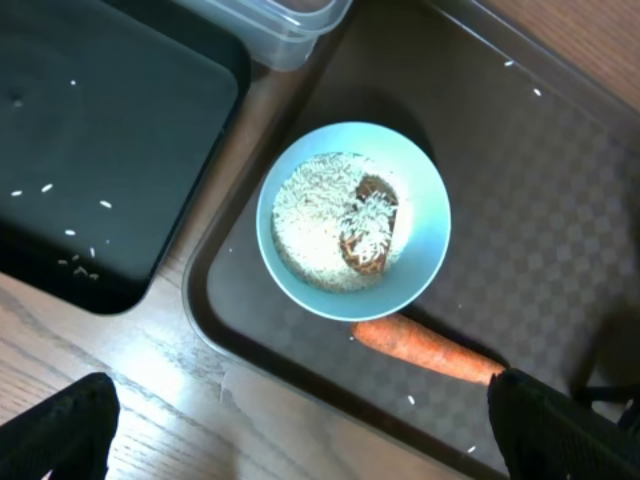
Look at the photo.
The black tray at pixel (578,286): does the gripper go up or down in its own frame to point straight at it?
Down
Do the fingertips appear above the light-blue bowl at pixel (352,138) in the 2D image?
No
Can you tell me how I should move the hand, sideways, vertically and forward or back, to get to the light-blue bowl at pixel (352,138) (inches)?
Right 1.2 inches / up 0.3 inches / forward 8.4 inches
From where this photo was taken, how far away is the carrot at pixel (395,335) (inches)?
About 11.3 inches
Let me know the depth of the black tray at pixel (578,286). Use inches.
About 13.1 inches
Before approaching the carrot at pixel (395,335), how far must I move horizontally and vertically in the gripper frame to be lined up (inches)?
Right 2.4 inches / down 4.3 inches
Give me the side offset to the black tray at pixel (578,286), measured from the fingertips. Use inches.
Right 8.4 inches
